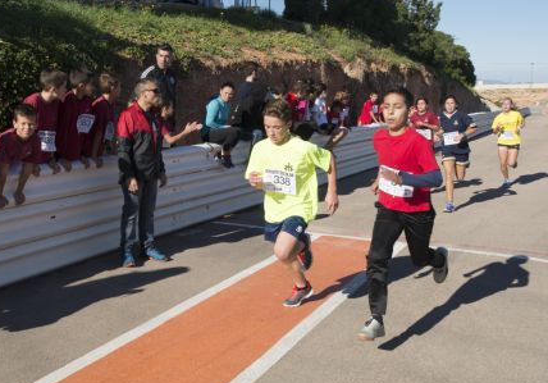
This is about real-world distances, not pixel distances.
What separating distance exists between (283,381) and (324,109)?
28.5ft

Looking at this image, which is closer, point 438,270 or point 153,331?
point 153,331

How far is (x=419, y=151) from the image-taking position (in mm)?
4535

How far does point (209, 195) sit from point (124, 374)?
4.39 metres

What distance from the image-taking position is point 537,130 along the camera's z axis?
102 ft

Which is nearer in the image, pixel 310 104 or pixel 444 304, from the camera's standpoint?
pixel 444 304

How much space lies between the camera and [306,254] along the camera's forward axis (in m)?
5.25

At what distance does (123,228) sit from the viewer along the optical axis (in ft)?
19.7

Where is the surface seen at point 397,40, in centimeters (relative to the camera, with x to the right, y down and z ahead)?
(680, -833, 3157)

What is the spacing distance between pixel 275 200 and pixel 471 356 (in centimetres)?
193

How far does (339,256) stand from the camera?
21.7ft

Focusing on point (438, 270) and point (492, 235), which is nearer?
point (438, 270)

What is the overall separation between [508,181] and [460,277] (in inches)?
260

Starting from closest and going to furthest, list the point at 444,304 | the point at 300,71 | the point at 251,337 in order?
the point at 251,337
the point at 444,304
the point at 300,71

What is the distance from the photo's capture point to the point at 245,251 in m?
6.60

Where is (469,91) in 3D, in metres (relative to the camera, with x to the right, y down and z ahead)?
(14.11, -7.25, 41.93)

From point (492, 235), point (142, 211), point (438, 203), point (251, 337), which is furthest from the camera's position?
point (438, 203)

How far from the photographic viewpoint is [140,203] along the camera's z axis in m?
6.19

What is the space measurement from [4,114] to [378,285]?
5707mm

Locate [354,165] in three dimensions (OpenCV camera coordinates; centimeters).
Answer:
(184, -60, 1335)

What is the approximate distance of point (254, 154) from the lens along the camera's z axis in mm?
5088

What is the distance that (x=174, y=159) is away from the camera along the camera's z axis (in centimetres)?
724

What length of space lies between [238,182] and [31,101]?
3729mm
